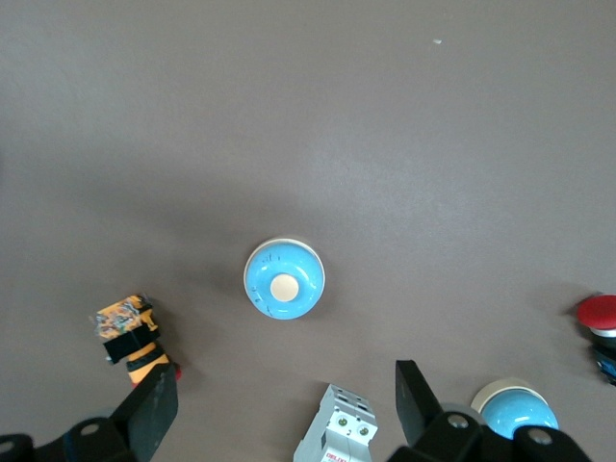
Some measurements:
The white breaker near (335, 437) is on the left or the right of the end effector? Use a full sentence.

Relative to the end effector, the white breaker near (335, 437) falls on the right.

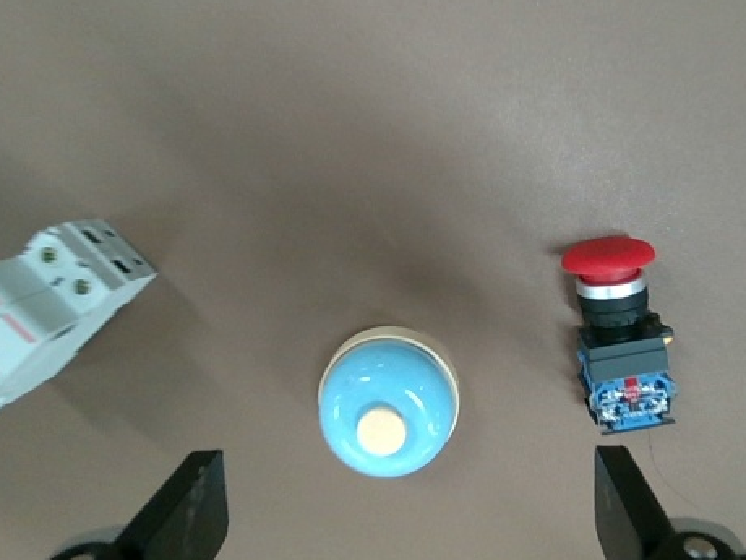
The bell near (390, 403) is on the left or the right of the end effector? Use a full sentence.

Relative to the end effector, the bell near (390, 403) falls on the left.

